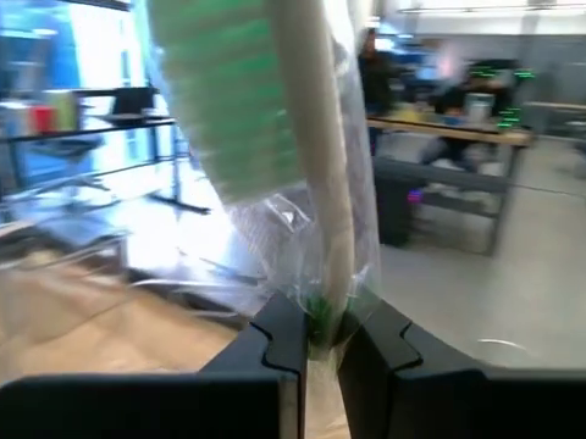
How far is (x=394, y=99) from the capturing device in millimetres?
2857

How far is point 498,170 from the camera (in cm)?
304.5

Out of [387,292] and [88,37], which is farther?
[88,37]

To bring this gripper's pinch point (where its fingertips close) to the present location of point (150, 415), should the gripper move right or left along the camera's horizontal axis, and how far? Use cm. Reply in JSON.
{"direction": "left", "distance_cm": 2.1}

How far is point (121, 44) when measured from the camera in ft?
12.913

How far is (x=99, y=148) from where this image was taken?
3593 millimetres

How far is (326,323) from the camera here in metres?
0.084

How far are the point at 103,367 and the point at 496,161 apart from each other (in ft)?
10.497

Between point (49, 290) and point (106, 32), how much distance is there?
403.9 centimetres

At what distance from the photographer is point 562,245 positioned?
2996mm

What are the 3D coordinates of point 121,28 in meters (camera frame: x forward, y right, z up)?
(3.910, -1.727, 1.923)

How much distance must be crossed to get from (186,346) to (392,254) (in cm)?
246.0

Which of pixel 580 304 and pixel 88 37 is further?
pixel 88 37

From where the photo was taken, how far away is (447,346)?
6.5 centimetres

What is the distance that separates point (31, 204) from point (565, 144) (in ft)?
16.434

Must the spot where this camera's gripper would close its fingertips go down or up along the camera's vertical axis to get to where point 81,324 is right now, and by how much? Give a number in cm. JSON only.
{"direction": "down", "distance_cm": 12.0}

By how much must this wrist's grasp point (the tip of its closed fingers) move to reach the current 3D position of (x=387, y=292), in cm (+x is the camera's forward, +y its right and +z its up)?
(219.5, 53.9, -40.2)

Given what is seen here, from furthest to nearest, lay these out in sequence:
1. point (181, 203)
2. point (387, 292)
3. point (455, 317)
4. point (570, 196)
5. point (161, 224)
point (570, 196) > point (181, 203) > point (161, 224) > point (387, 292) > point (455, 317)

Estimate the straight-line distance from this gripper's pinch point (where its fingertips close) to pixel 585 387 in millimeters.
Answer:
76

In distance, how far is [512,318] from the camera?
208.8 cm

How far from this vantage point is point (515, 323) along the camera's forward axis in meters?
2.055

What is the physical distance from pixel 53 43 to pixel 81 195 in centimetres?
139.6

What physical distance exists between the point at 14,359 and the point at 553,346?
217.9 centimetres

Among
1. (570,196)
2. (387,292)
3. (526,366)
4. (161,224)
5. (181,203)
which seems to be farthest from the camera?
(570,196)

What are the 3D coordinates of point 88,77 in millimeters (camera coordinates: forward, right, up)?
(3741, -1972, 1372)

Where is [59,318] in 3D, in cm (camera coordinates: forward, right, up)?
(51.5, -31.1, -13.2)

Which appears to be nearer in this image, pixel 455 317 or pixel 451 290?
pixel 455 317
